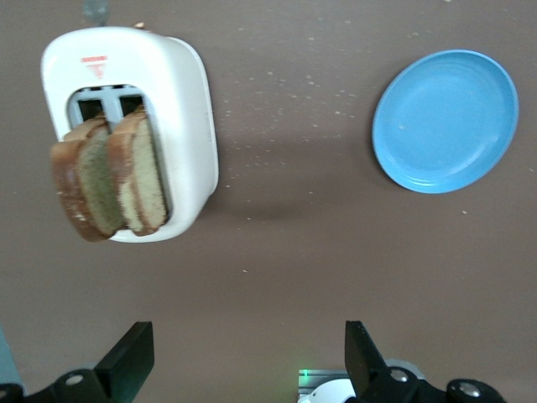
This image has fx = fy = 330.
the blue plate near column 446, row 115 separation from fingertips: 0.441 metres
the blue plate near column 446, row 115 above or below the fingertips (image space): above
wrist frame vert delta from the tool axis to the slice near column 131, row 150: 0.098 metres up
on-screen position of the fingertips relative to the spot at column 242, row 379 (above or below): above
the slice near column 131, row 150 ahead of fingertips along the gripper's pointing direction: 0.112 metres
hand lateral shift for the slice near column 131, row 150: 0.106 metres to the left
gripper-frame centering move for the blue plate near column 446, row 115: 0.261 metres to the right, then 0.164 metres up
